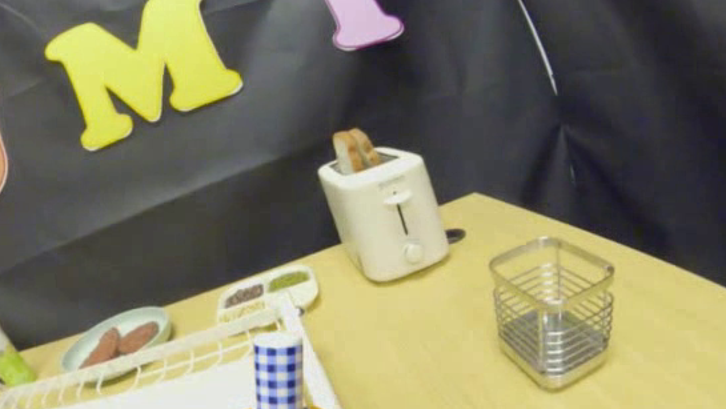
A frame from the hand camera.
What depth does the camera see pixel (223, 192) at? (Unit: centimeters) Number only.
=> 80.6
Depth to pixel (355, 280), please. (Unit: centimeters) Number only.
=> 60.0
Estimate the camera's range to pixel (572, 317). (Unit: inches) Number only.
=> 12.4
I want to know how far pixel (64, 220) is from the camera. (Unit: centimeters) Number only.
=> 71.2
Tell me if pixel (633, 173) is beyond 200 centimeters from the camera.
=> no
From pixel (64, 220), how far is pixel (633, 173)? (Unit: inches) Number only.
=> 48.7
